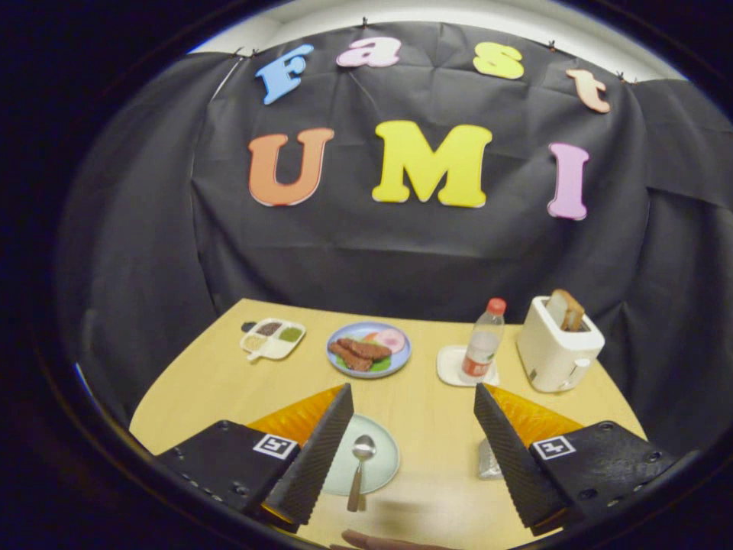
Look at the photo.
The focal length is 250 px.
Looking at this photo, what's the depth of the white coaster at (x=450, y=365)?
Options: 86cm | 51cm
51cm
What's the depth of the white toaster at (x=557, y=345) in this frame?
Options: 71cm | 155cm | 338cm | 32cm
32cm
Estimate the depth separation of the spot at pixel (x=495, y=198) relative to the bottle at (x=483, y=342).
Options: 14cm | 45cm | 82cm | 25cm
25cm
Report the point-to-point distance between the white coaster at (x=450, y=365) and the spot at pixel (x=447, y=336).
Options: 27cm | 13cm | 6cm | 55cm
13cm
Depth to the divided tray at (x=273, y=338), please.
Options: 32cm | 60cm
60cm
Work out how far the light wooden table at (x=427, y=416) is from the camera's viewpoint.
Options: 56cm | 38cm
38cm
I'd like the distance from the camera to the spot at pixel (x=401, y=326).
Options: 68cm | 143cm
68cm
